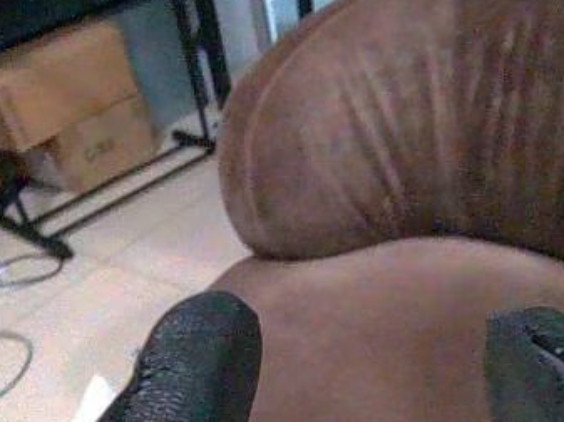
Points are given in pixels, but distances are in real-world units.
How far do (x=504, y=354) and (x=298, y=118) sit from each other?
31.79 inches

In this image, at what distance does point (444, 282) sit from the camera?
0.812 m

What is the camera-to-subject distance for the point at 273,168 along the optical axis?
891mm

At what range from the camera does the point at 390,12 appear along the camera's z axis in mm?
896

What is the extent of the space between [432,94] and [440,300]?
27.6 centimetres

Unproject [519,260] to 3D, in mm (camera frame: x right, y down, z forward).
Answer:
(304, 64, 850)

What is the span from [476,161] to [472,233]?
4.24 inches

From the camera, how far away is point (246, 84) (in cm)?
91.9

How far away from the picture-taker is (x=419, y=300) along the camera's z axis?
0.779 metres

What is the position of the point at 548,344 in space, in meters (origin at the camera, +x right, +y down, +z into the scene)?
(0.032, 0.016, 0.078)

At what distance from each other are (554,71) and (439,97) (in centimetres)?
14.6

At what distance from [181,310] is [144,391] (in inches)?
0.83

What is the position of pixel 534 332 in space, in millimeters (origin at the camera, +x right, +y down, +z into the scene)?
(31, 15, 80)

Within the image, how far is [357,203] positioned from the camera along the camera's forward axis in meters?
0.922

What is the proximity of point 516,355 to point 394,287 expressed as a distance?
2.441 ft

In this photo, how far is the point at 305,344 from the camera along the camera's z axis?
73.4 cm

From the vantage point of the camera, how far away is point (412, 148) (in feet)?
2.960

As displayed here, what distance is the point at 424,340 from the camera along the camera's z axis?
70.6cm
